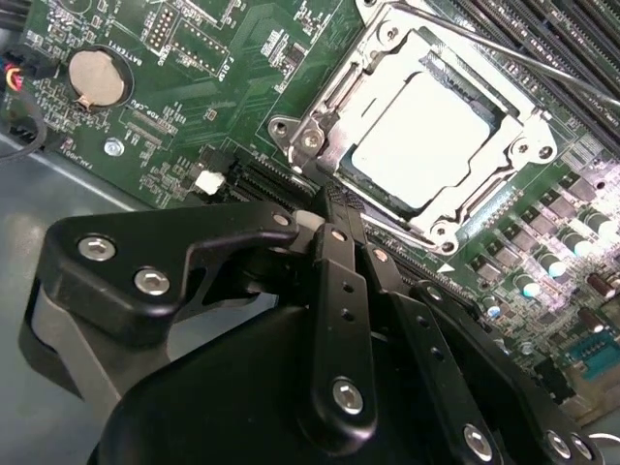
<question>Pick the nearer of the motherboard seen at (222, 88) and point (217, 343).</question>
<answer>It looks like point (217, 343) is nearer.</answer>
<question>Pick the nearer of the cpu cover seen at (513, 135) and point (379, 229).</question>
<answer>It looks like the cpu cover seen at (513, 135) is nearer.</answer>
<question>Pick the nearer of point (556, 392) and point (587, 135).</question>
<answer>It looks like point (587, 135) is nearer.</answer>
